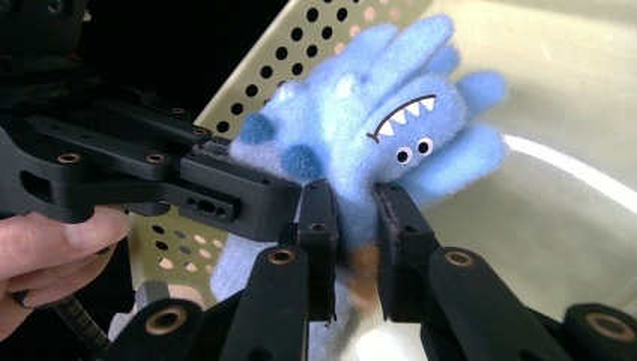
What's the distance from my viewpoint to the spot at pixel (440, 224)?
I'd say 17.5 cm.
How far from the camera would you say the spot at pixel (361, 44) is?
Somewhere near 10.3 cm.
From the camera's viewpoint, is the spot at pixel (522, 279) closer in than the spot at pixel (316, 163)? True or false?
false
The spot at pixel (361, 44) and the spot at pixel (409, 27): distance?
Looks like 1.6 cm.
